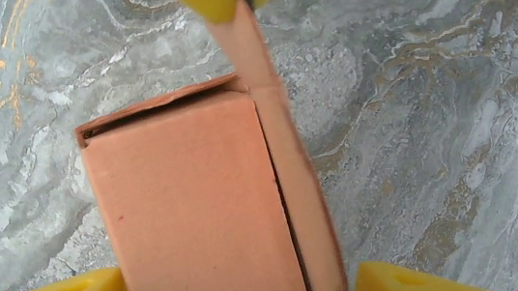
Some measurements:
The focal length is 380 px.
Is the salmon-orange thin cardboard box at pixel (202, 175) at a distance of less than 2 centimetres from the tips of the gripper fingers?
No
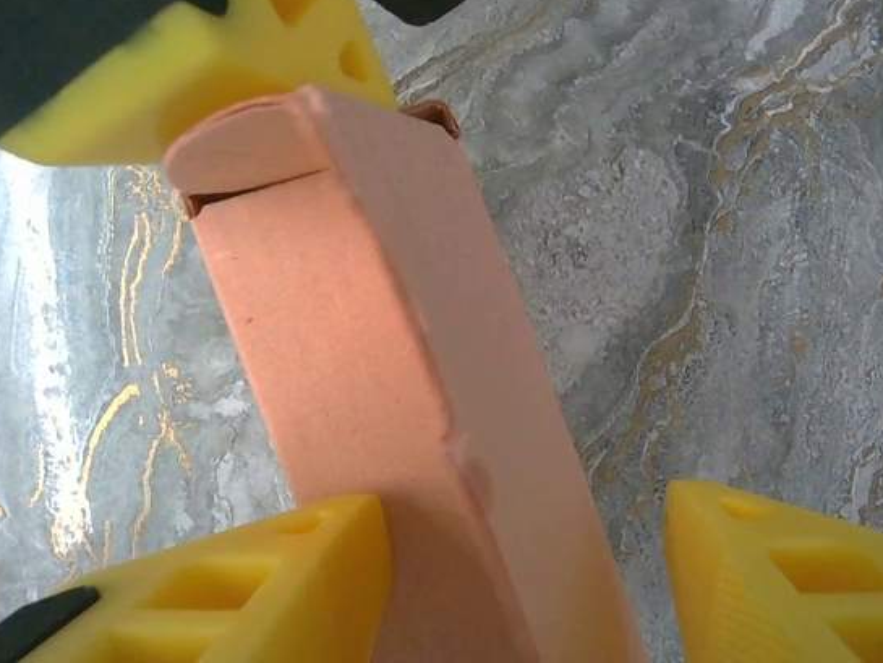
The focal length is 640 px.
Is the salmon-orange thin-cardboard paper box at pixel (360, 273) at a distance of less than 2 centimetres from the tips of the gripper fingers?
No
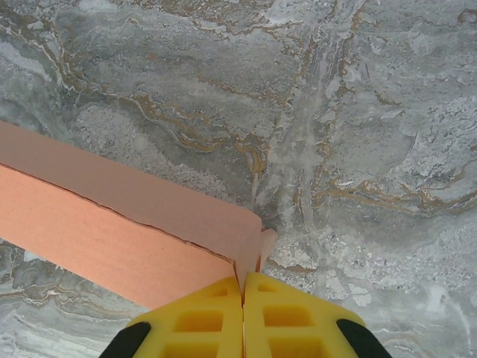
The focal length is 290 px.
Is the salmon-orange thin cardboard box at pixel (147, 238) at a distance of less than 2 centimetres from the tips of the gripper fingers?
No
